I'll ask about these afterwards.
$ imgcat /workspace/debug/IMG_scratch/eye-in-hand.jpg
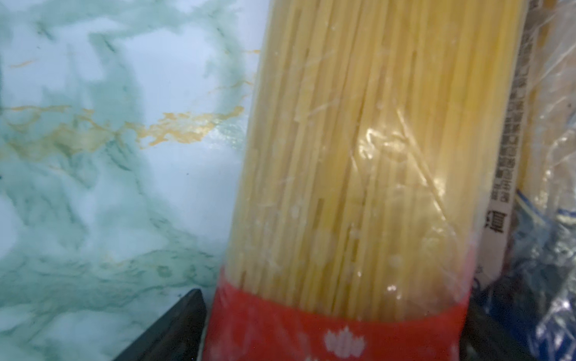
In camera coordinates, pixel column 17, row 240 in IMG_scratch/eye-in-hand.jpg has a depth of 0.106 meters.
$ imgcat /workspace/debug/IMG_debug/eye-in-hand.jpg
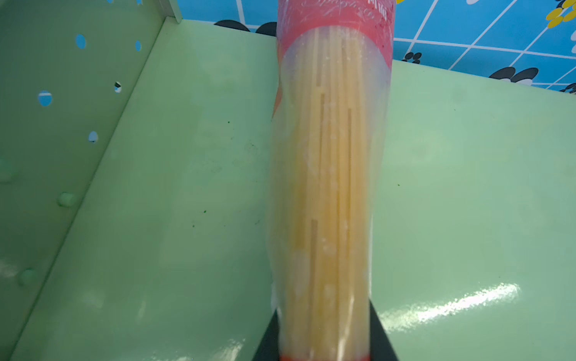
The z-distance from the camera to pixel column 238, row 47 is 0.172 meters.
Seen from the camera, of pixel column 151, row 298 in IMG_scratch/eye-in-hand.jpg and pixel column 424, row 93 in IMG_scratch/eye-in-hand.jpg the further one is pixel column 151, row 298 in IMG_scratch/eye-in-hand.jpg.
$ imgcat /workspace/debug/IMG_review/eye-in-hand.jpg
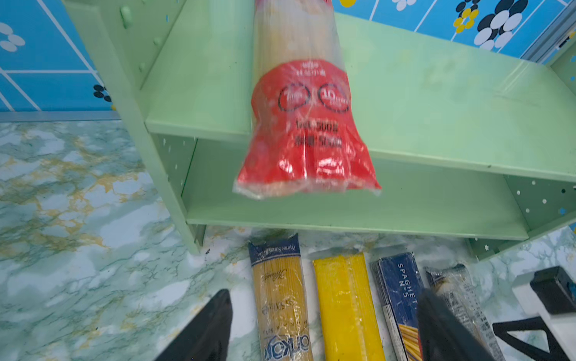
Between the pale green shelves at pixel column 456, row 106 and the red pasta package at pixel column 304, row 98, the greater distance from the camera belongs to the pale green shelves.
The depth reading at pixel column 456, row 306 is 0.399 meters.
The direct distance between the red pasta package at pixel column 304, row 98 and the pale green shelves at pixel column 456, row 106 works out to 0.193 meters.
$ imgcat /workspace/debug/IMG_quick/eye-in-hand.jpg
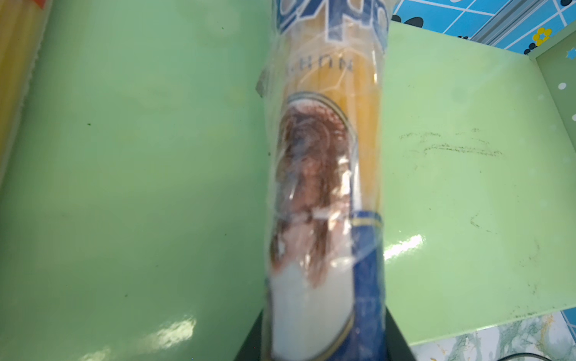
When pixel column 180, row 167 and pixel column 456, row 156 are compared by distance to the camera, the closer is pixel column 180, row 167.
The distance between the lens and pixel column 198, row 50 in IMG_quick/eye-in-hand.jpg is 0.136 meters.
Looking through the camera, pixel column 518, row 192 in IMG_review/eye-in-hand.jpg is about 0.394 meters away.
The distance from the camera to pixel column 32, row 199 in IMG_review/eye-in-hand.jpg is 0.423 meters.
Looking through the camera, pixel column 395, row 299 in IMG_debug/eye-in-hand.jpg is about 0.131 meters away.
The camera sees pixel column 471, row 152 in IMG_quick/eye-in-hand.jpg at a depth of 0.163 meters.
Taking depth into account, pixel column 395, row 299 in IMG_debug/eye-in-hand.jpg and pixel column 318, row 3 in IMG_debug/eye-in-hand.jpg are 0.145 meters apart.
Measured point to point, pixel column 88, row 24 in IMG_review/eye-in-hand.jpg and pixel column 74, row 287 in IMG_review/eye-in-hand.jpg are 0.364 meters apart.
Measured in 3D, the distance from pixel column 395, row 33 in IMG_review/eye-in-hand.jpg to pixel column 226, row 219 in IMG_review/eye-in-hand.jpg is 0.291 meters.
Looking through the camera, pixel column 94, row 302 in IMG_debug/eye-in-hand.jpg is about 0.122 meters away.
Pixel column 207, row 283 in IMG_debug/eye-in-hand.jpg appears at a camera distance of 0.126 meters.
